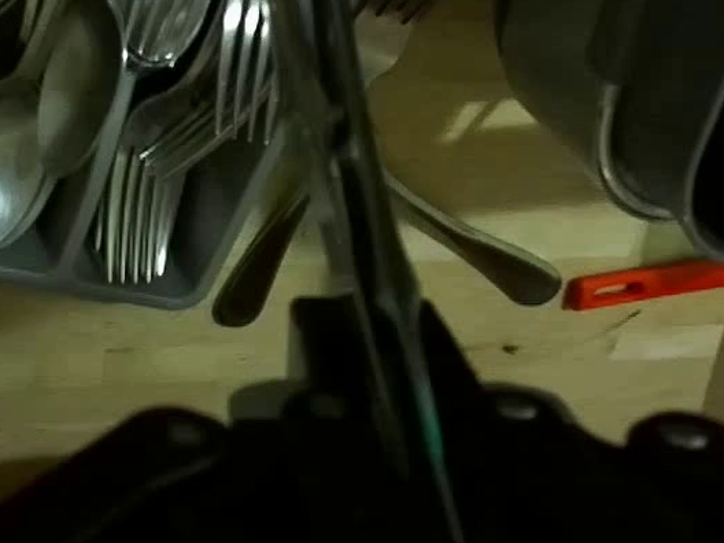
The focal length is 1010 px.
### Judging by depth only, is pixel (529, 237) nearer to the viewer than pixel (700, 144)? Yes or no?
No

### Okay, pixel (664, 303) versus the thin dark utensil at (261, 263): which one's closer to the camera?
The thin dark utensil at (261, 263)

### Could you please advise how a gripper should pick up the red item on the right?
Close the gripper gently across its narrow width, keeping clear of the dark containers nearby.

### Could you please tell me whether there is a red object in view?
Yes, there is.

### Estimate how far from the lens pixel (407, 115) is. Roughly is fine.
About 43 centimetres

### What distance separates pixel (102, 191) from the camera? Roughly is fine.
About 37 centimetres

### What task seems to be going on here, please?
Possibly sorting cutlery.

